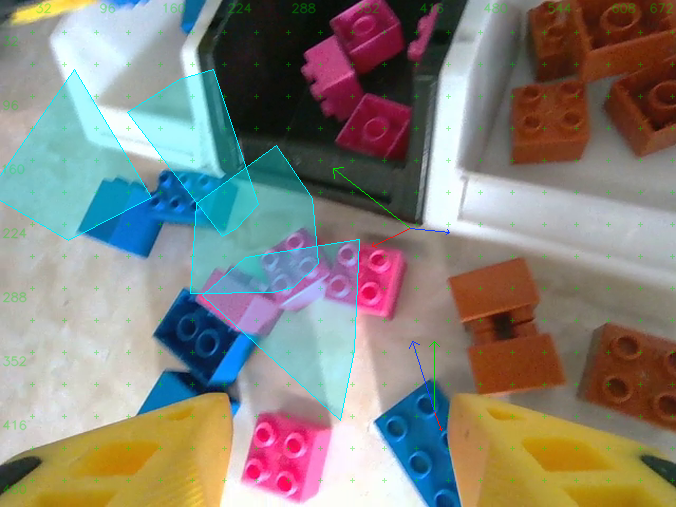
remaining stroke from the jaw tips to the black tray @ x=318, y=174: 13.5 cm
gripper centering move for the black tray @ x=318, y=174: 1.0 cm left, 2.0 cm up
